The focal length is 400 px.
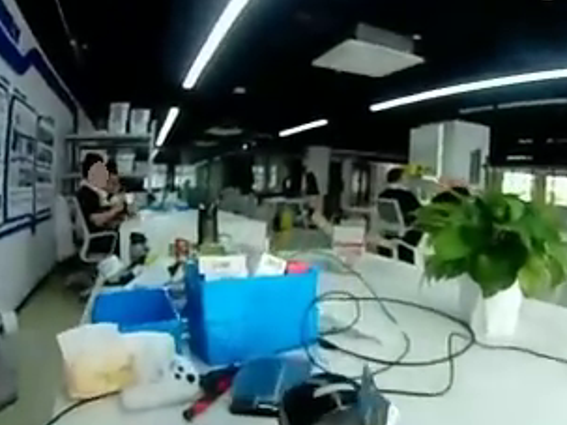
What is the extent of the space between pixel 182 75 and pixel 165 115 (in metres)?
1.141

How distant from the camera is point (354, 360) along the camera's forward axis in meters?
0.656

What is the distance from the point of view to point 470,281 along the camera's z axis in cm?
76.2

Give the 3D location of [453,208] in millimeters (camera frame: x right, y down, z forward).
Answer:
(344, -11, 754)

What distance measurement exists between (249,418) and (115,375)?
22.2 centimetres

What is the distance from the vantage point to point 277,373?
0.572m

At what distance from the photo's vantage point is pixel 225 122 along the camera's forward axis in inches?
248.97

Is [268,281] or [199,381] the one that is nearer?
[199,381]

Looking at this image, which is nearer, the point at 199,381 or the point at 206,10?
the point at 199,381

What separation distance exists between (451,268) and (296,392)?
1.773ft

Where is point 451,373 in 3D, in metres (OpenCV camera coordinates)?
(0.268, 0.266, 0.570)

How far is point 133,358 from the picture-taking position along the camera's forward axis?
55.8cm

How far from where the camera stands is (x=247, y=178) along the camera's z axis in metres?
6.256

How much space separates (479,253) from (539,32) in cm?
330.7

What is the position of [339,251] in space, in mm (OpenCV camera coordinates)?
(196, 137, 1372)

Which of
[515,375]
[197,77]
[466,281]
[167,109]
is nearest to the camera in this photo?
[515,375]

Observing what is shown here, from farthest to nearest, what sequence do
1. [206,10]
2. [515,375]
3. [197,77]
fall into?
1. [197,77]
2. [206,10]
3. [515,375]

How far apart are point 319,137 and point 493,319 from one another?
5374 millimetres

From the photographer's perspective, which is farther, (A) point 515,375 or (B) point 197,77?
(B) point 197,77

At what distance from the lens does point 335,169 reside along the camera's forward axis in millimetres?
5856

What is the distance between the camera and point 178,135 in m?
6.548

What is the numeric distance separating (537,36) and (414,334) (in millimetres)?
3498

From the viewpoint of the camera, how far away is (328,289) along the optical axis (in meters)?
1.147
